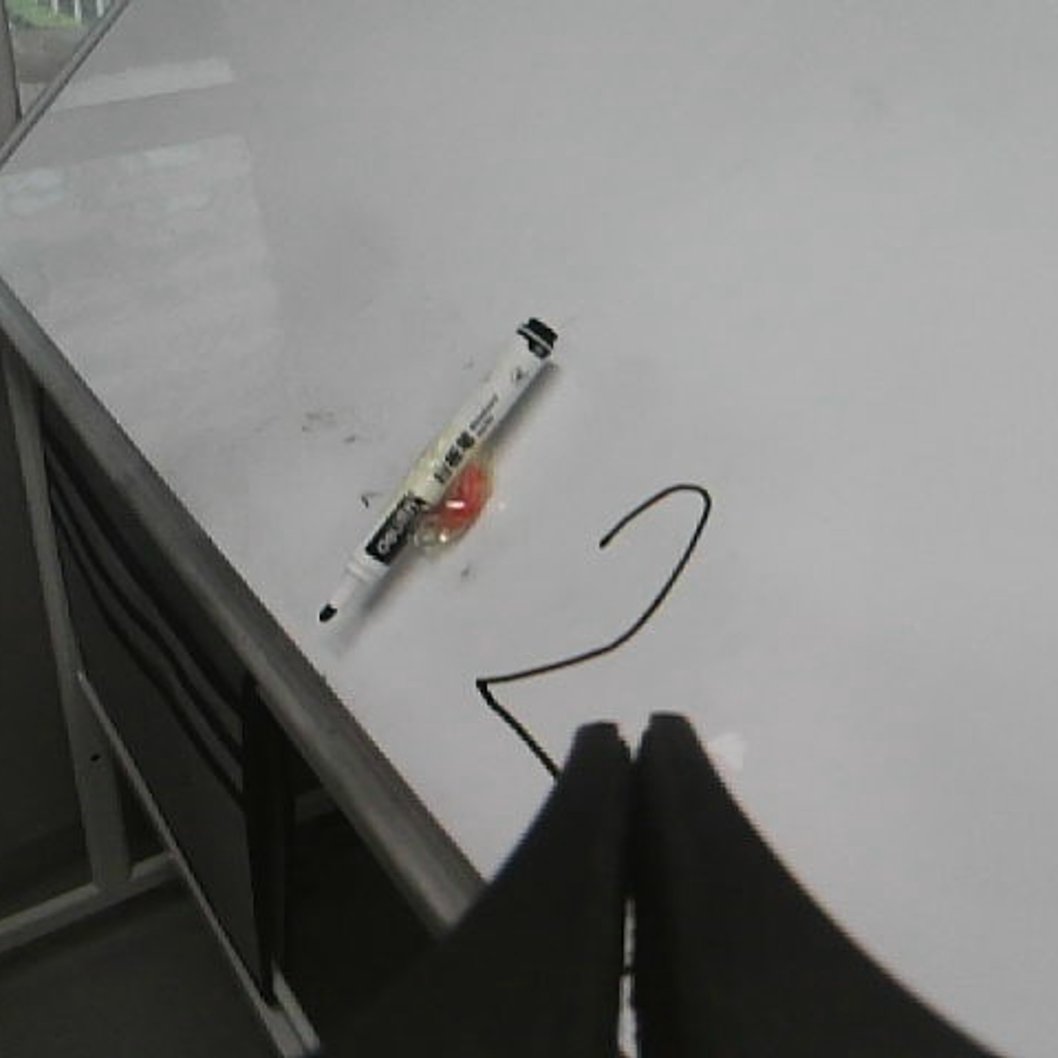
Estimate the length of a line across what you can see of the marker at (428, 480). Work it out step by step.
Physical span ~ 13.6 cm
Opposite edges: (320, 620), (547, 327)
Span in pixels = sqrt((547 - 320)**2 + (620 - 327)**2) = 371 px
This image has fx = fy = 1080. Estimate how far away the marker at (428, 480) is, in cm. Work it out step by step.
Distance from the camera = focal length * physical span / span in pixels = 1080 * 13.6 / 371 = 39.6 cm
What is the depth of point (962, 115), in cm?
37.0
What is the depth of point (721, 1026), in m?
0.06
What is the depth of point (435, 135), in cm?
52.0
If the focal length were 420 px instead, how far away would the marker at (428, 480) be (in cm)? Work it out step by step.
Distance from the camera = focal length * physical span / span in pixels = 420 * 13.6 / 371 = 15.4 cm
